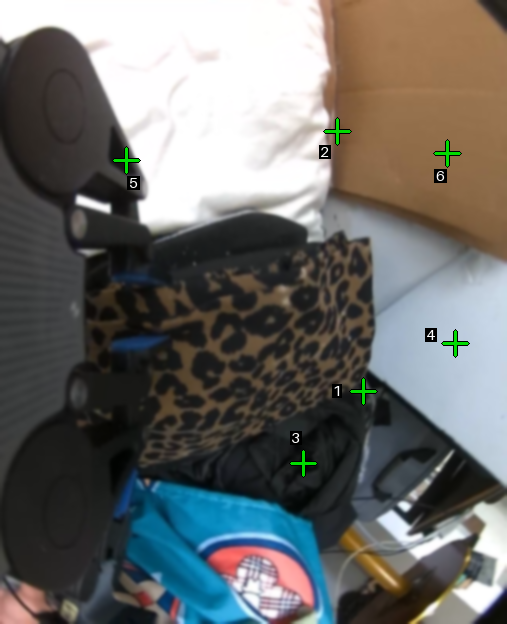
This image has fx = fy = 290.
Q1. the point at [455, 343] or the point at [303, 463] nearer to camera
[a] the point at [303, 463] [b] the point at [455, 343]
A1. b

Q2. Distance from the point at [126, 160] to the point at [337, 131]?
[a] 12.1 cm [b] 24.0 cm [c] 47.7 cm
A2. b

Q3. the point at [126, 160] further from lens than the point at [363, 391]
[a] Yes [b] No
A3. b

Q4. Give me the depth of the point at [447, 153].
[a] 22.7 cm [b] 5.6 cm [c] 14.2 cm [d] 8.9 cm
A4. c

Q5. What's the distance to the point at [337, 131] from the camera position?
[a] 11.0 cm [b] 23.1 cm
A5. b

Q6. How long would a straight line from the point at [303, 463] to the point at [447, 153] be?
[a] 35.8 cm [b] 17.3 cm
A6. a

